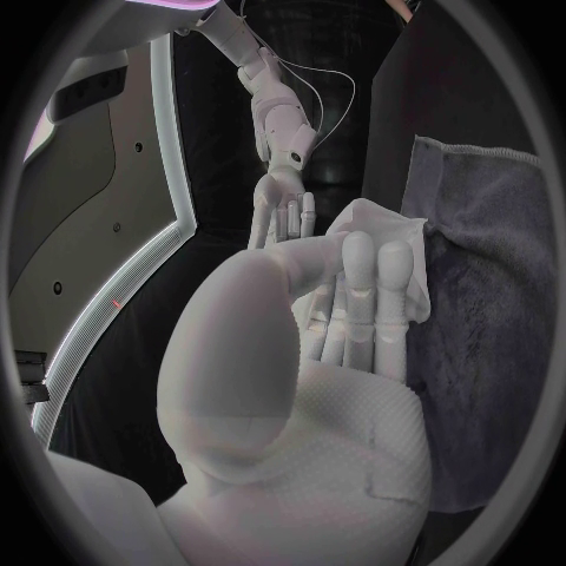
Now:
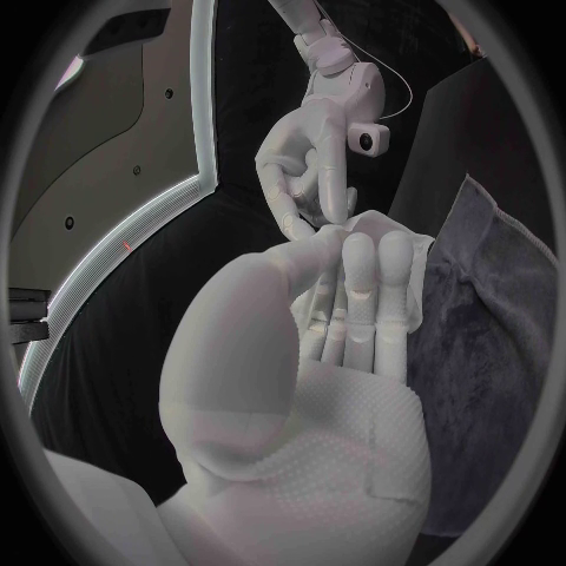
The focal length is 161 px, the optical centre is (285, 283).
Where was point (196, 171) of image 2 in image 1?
[174, 218]
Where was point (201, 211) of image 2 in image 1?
[184, 256]
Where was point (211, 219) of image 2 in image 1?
[195, 261]
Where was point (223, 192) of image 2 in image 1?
[203, 233]
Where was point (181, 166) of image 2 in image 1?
[159, 216]
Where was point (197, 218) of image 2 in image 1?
[181, 263]
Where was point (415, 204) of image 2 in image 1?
[379, 188]
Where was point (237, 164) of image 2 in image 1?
[212, 202]
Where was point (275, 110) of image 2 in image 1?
[239, 142]
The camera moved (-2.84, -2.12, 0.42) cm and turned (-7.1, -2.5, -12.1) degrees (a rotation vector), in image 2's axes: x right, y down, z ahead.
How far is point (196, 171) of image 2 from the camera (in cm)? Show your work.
In image 1: (174, 218)
Lens distortion: too large to triangulate
Estimated depth ≈ 125.6 cm
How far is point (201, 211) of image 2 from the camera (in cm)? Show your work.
In image 1: (184, 256)
Lens distortion: too large to triangulate
Estimated depth ≈ 127.7 cm
